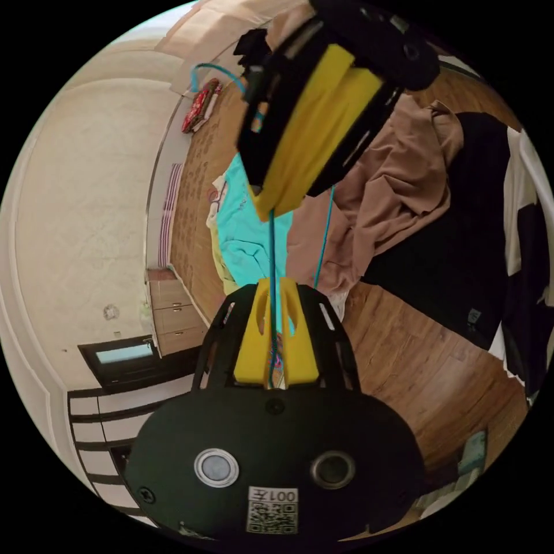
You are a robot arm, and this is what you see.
camera-to-spot at (416, 212) distance: 0.22 m
straight-line distance the spot at (161, 336) to the spot at (416, 212): 2.62 m
range to the spot at (161, 336): 1.81 m
the spot at (325, 338) distance from lens: 0.08 m
depth of the spot at (167, 395): 2.19 m
the spot at (347, 224) distance from lens: 0.32 m
the spot at (187, 188) camera range: 1.34 m
